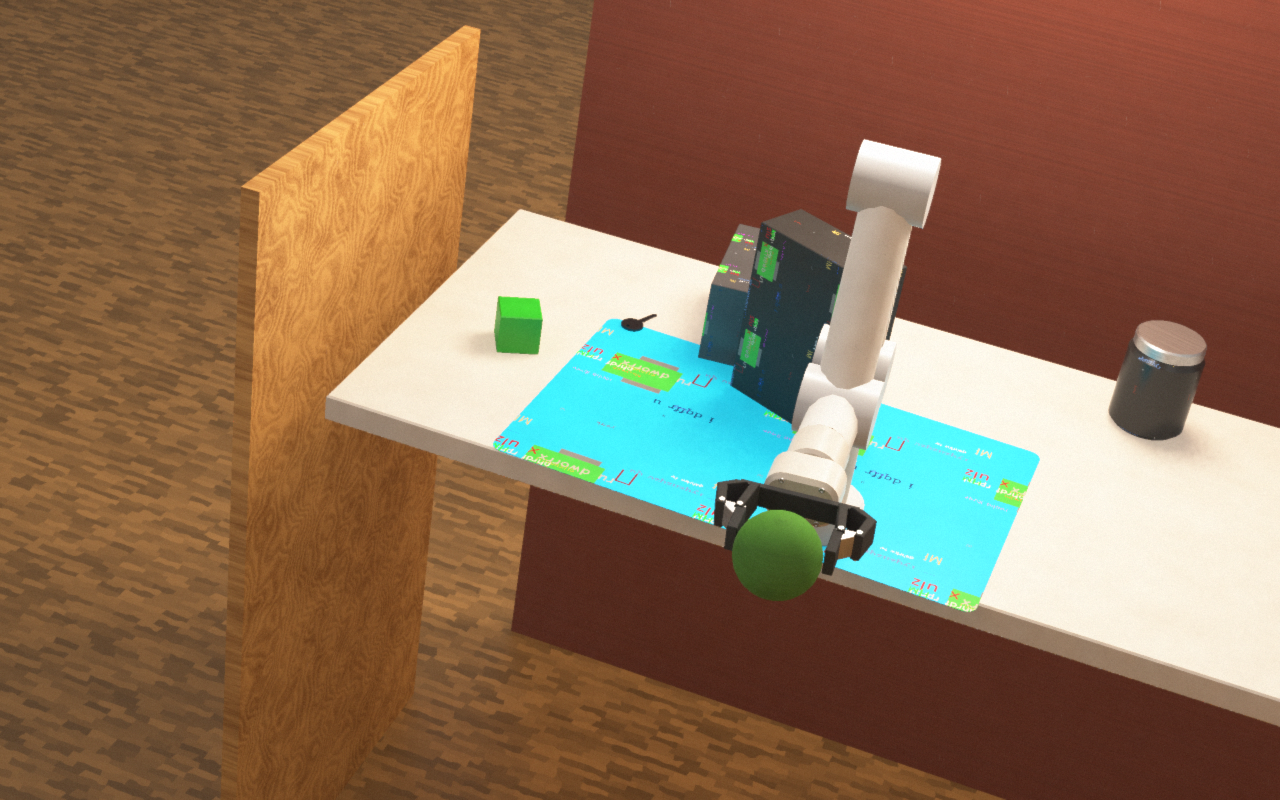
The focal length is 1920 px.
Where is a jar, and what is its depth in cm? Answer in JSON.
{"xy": [1158, 380], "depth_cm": 205.0}
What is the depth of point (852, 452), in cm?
180.1
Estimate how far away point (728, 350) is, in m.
2.094
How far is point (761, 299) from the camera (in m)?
1.995
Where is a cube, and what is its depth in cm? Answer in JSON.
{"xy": [518, 325], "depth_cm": 204.3}
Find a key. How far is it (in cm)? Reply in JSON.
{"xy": [635, 323], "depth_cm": 214.7}
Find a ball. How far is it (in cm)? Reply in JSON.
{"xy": [777, 555], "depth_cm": 148.8}
